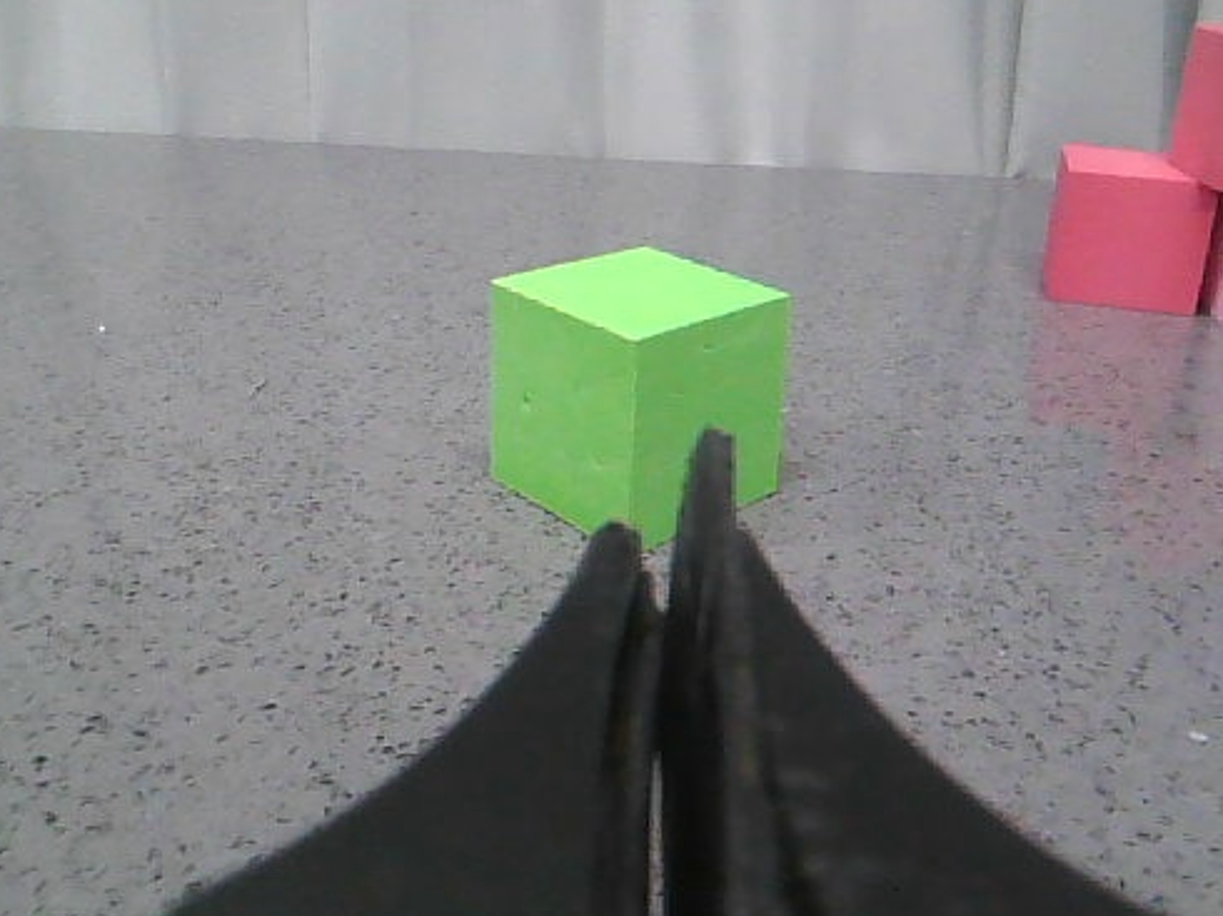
Operator: Please work out how wide the bright green foam cube is. I need it in cm.
Robot: 8cm
